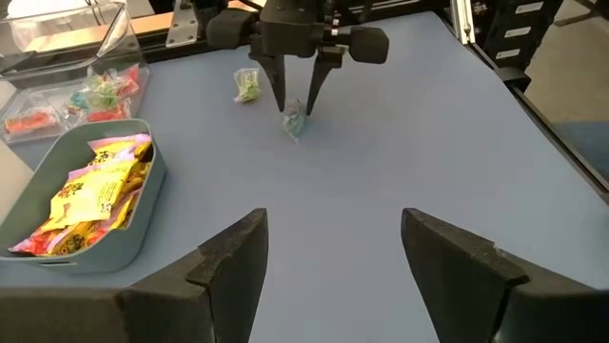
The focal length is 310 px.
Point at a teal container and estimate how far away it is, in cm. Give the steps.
Pixel: (108, 255)
Edge pixels: (31, 179), (149, 217)
Apparent size = sqrt((149 - 31)^2 + (217 - 179)^2) = 124 px
Actual size ≈ 11.6 cm
Depth = focal length * actual size / apparent size = 310 * 11.6 / 124 = 29.0 cm
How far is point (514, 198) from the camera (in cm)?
28.8
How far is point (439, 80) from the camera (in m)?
0.401
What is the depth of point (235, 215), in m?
0.310
